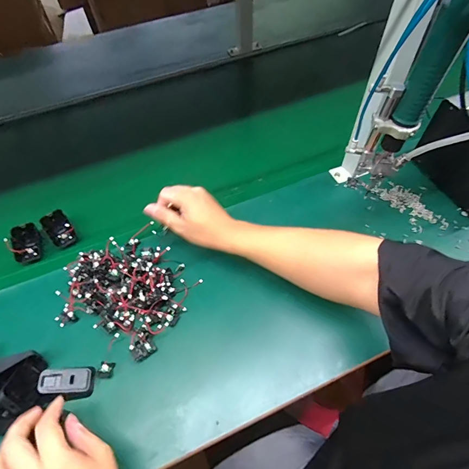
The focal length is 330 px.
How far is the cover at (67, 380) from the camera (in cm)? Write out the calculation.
Edges: (38, 381), (91, 379)
Actual size ~ 7.5 cm
Apparent size = sqrt((91 - 38)**2 + (381 - 379)**2) = 53 px
Depth = focal length * actual size / apparent size = 330 * 7.5 / 53 = 46.7 cm
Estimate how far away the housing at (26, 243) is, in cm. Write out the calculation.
Edges: (26, 223), (26, 264)
Actual size ~ 7.5 cm
Apparent size = 264 - 223 = 41 px
Depth = focal length * actual size / apparent size = 330 * 7.5 / 41 = 60.4 cm
